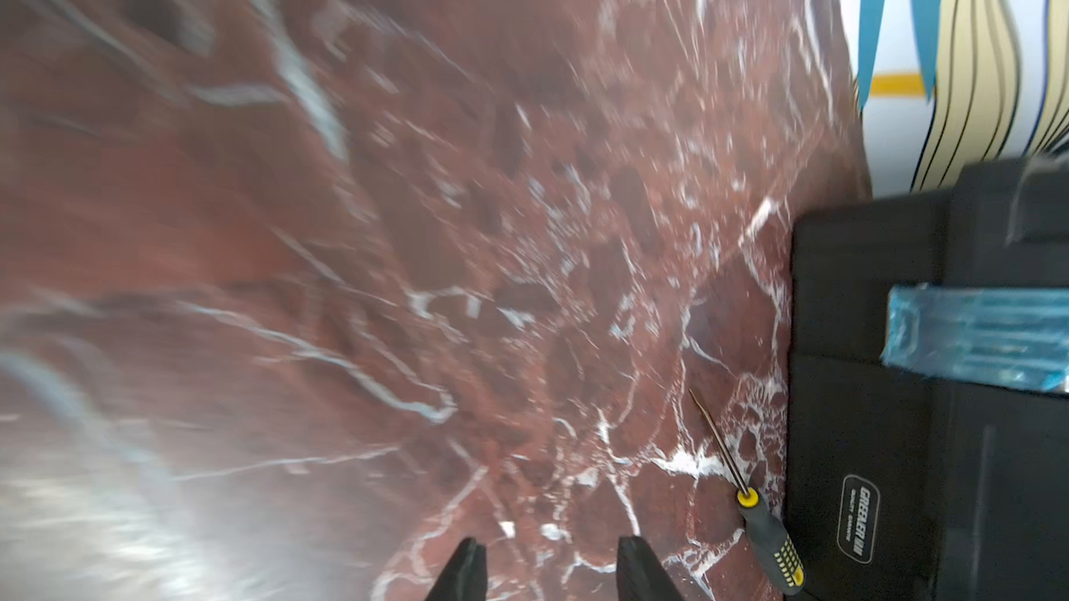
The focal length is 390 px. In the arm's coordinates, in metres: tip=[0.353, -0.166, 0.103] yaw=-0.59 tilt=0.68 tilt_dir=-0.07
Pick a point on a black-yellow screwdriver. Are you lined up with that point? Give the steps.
Black-yellow screwdriver: at (769, 537)
Going straight down, the gripper lands at: (433, 432)
Offset right in the picture ≈ 0.224 m
Offset up in the picture ≈ -0.117 m
Picture right, in the arm's axes = (cos(yaw), sin(yaw)) = (cos(-0.59), sin(-0.59)) = (0.831, -0.556)
Picture up, in the arm's axes = (-sin(yaw), cos(yaw)) = (0.556, 0.831)
Move = offset right × picture right + offset up × picture up = 0.224 × (0.831, -0.556) + (-0.117) × (0.556, 0.831) = (0.121, -0.222) m
Goal = tip + move = (0.353, -0.166) + (0.121, -0.222) = (0.474, -0.388) m
Distance to move = √(0.121² + (-0.222)²) = 0.253 m
Lined up (within 0.02 m)? 0.253 ≥ 0.02, so no
